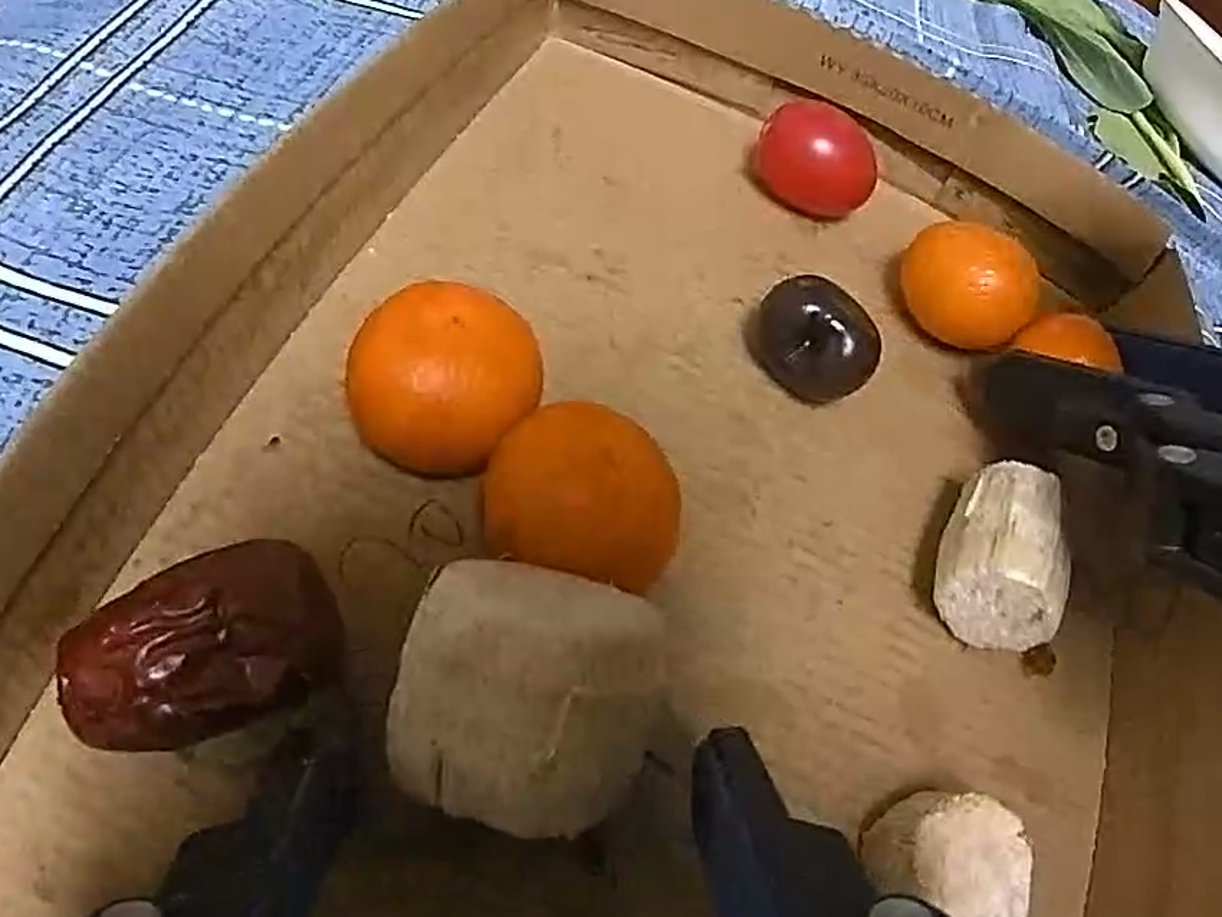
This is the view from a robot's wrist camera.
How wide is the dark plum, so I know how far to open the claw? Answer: 2.7cm
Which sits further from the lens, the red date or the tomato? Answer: The tomato
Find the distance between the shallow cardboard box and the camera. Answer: 14.9cm
